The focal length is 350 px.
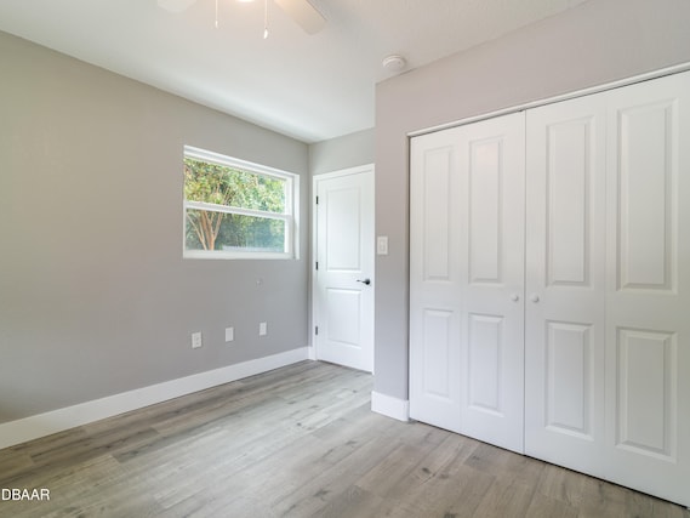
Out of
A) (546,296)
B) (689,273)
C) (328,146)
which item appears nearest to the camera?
(689,273)

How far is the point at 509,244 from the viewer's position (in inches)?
79.7

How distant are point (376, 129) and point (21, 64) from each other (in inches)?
87.9

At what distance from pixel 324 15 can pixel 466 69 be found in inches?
36.2

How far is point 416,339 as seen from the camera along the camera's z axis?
239 cm

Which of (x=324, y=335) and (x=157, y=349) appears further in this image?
(x=324, y=335)

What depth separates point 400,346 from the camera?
2.44m

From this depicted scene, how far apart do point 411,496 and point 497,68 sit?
234cm

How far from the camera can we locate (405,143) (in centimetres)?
241

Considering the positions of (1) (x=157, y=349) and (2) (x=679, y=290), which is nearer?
(2) (x=679, y=290)

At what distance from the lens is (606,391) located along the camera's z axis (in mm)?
1735

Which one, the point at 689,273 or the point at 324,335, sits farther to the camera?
the point at 324,335

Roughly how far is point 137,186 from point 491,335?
266cm

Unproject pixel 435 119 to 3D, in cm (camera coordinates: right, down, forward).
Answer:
(59, -91, 226)

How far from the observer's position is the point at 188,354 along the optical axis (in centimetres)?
285

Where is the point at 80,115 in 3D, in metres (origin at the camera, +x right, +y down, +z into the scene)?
(-1.75, -0.95, 2.28)

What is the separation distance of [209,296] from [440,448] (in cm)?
213

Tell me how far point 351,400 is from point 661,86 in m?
2.62

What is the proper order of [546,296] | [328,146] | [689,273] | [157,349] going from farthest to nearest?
[328,146] → [157,349] → [546,296] → [689,273]

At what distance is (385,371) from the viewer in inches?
98.8

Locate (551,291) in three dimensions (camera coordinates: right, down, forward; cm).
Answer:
(112, 18, 189)

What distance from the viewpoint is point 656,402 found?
162 cm

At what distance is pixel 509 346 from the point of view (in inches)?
79.5
